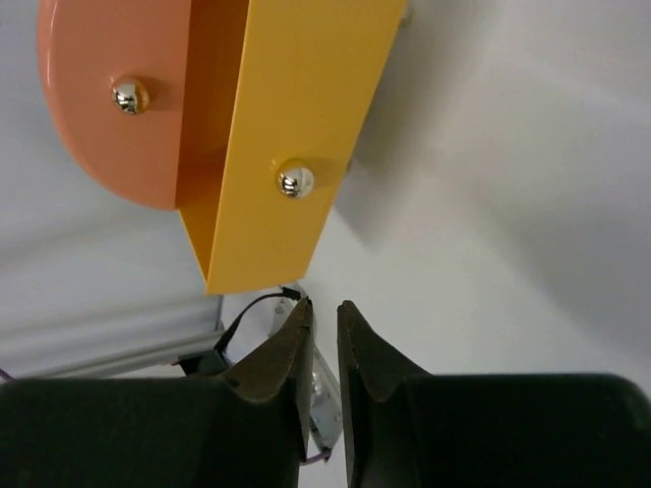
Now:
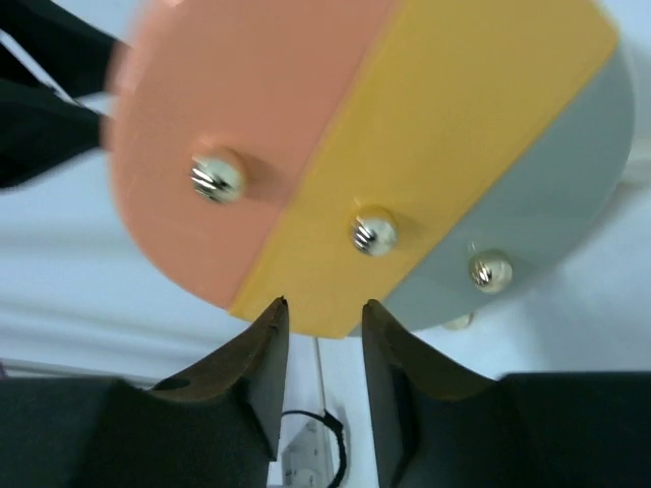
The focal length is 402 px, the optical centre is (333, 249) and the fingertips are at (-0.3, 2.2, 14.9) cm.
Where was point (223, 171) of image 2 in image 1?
[130, 90]
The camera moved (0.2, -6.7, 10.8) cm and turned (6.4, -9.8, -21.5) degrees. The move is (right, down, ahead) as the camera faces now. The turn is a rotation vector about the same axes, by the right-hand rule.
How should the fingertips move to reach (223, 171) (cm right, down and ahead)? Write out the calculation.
Same point in image 1: (130, 90)
Lens distortion: small
With the camera's turn undone = (130, 90) rotated by (-6.4, 9.8, 21.5) degrees = (271, 102)
Parallax in y = 102 - 171 = -69 px
Pixels from centre = 102 - 249 = -147 px
Depth = (focal length * move down - pixels from centre * move ahead) / parallax = (402 * (-6.7) - (-147) * 10.8) / (-69) = (-2693.4 - (-1587.6)) / (-69) = -1105.8 / (-69) = 16.0 cm
Right of the camera = (x - centre x) * depth / focal length = (223 - 333) * 16.0 / 402 = -4.4 cm
Down from the camera = (y - centre y) * depth / focal length = (171 - 249) * 16.0 / 402 = -3.1 cm
From the fingertips = (right, down, depth) - fingertips = (-4.4, -3.1, 16.0) - (-0.3, 2.2, 14.9) = (-4.1, -5.3, 1.1) cm
Between the fingers? no
